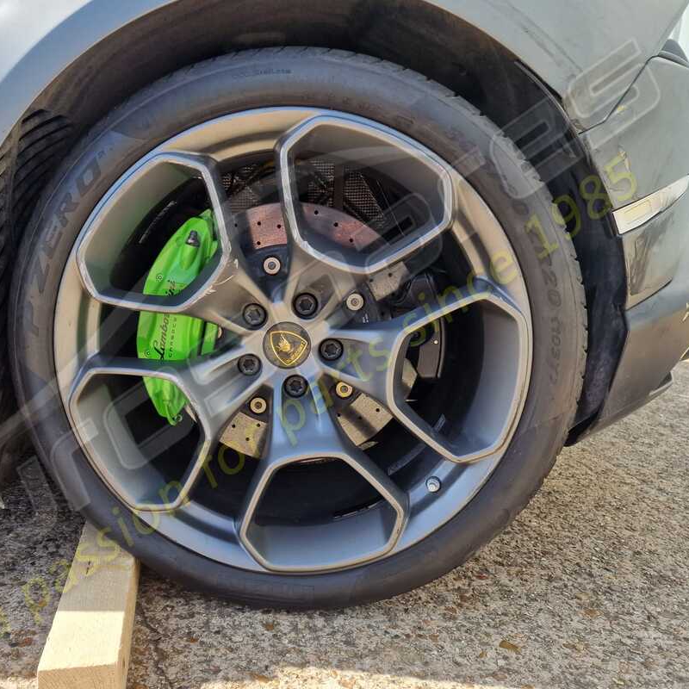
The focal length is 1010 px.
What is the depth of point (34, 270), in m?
1.15
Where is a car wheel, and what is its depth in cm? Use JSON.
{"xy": [299, 327], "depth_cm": 117.9}
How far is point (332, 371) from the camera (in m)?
1.18
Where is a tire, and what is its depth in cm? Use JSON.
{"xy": [375, 104], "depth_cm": 109.0}
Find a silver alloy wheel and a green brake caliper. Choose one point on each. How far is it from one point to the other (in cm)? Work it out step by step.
Silver alloy wheel: at (277, 293), depth ~ 116.9 cm
Green brake caliper: at (176, 326), depth ~ 124.1 cm
Gap in the image plane ~ 12.8 cm
Depth gap = 124.1 - 116.9 = 7.2 cm
Total distance = sqrt(gap in the image plane**2 + depth gap**2) = sqrt(12.8**2 + 7.2**2) = 14.7 cm
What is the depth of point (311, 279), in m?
1.17
